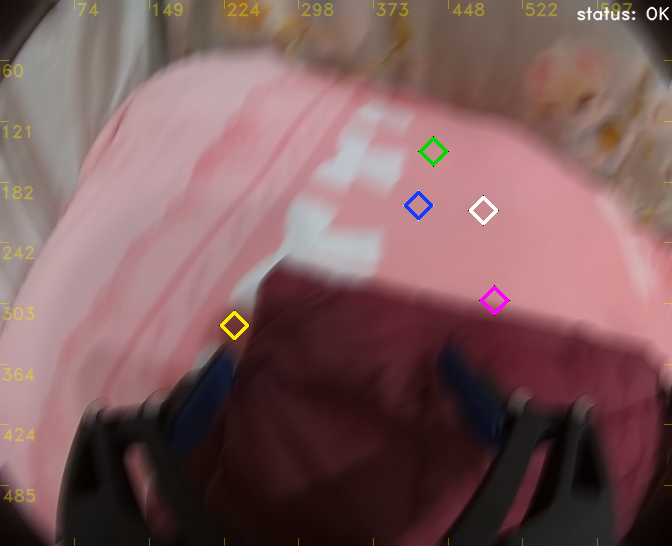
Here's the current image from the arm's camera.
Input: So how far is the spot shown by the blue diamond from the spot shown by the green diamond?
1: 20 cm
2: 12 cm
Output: 2
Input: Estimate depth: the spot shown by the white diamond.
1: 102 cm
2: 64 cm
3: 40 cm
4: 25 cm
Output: 4
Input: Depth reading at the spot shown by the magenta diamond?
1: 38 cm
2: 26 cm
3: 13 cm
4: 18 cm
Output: 4
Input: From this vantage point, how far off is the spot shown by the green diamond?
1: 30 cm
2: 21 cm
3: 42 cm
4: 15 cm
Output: 1
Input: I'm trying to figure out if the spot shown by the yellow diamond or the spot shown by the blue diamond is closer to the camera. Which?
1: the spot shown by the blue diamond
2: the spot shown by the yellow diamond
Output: 2
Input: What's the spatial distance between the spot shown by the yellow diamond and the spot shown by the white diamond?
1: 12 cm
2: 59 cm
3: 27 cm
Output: 3
